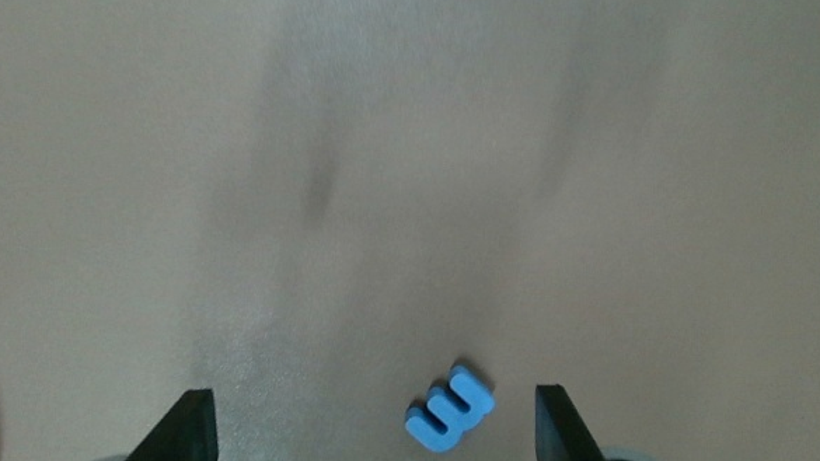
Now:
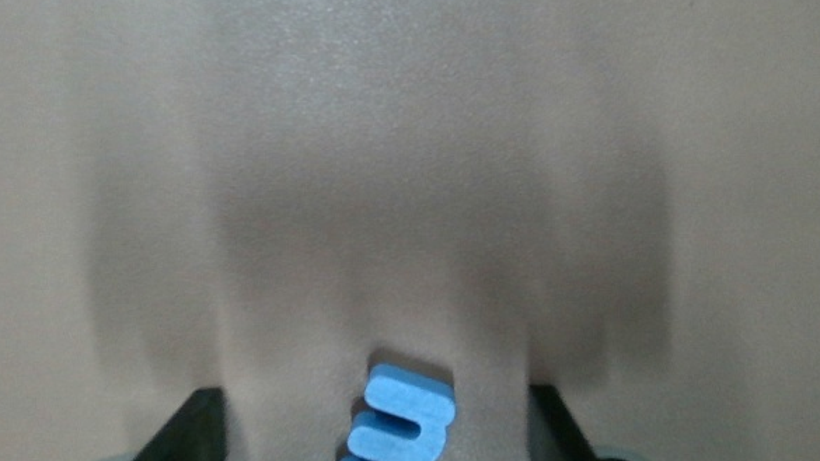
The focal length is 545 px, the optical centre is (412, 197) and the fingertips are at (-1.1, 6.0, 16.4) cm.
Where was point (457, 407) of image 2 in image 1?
[495, 404]
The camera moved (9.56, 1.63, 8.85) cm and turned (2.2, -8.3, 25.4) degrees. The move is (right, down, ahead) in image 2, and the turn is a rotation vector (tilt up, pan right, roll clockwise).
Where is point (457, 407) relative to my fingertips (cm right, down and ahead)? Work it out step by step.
Same point in image 1: (495, 404)
Lens distortion: small
Corrected for the turn = (495, 404) rotated by (-2.2, 8.3, -25.4) degrees = (669, 361)
Parallax in x = 669 - 457 = 212 px
Pixels from centre = 669 - 412 = 257 px
Depth = (focal length * move right - pixels from centre * move ahead) / parallax = (545 * 9.56 - 257 * 8.85) / 212 = (5210.2 - 2274.45) / 212 = 2935.75 / 212 = 13.8 cm
Right of the camera = (x - centre x) * depth / focal length = (457 - 412) * 13.8 / 545 = 1.1 cm
Down from the camera = (y - centre y) * depth / focal length = (407 - 197) * 13.8 / 545 = 5.3 cm
Offset = (right, down, depth) - fingertips = (1.1, 5.3, 13.8) - (-1.1, 6.0, 16.4) = (2.2, -0.7, -2.6) cm
Would the fingertips close on that exact spot? maybe
